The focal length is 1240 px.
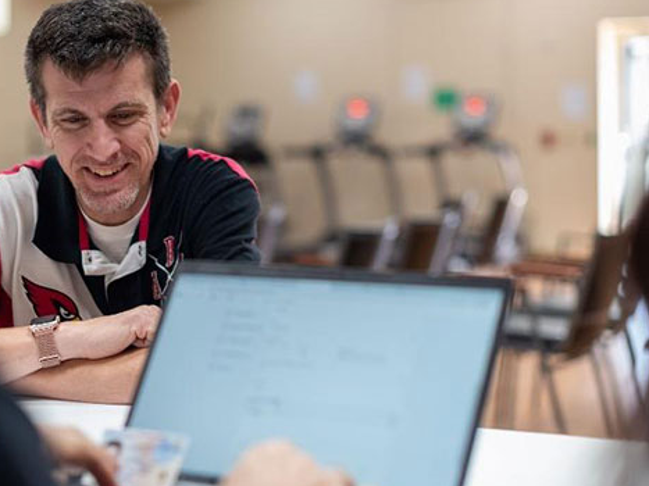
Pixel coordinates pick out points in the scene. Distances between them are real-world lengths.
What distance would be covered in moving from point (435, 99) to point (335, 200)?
1.44m

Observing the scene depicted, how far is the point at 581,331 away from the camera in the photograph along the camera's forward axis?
4.23m

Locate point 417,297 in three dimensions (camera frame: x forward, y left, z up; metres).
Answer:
(1.18, -0.09, -0.05)

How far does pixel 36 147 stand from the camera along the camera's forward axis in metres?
12.2

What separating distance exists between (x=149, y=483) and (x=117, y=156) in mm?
918

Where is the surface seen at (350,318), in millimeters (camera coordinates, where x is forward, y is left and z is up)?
(1191, -25, -72)

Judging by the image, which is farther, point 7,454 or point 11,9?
point 11,9

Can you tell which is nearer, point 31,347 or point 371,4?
point 31,347

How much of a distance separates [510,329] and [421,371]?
12.6 ft

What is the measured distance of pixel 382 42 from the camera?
1207cm

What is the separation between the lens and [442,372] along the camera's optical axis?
1.15 metres

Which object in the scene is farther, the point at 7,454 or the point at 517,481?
the point at 517,481

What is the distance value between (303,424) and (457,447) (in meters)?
0.15

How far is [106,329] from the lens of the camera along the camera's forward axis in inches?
74.5

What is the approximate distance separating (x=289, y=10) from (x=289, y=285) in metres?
11.5

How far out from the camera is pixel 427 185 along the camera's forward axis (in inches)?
471

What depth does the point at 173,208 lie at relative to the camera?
2.07 meters

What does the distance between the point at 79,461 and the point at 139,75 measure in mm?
979

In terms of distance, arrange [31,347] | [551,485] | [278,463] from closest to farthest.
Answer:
1. [278,463]
2. [551,485]
3. [31,347]

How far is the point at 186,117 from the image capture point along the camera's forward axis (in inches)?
514

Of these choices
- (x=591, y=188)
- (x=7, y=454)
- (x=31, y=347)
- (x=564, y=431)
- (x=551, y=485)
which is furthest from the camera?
(x=591, y=188)

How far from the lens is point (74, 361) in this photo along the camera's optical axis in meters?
1.89

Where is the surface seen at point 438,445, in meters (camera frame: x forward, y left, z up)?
(1.13, -0.10, -0.18)
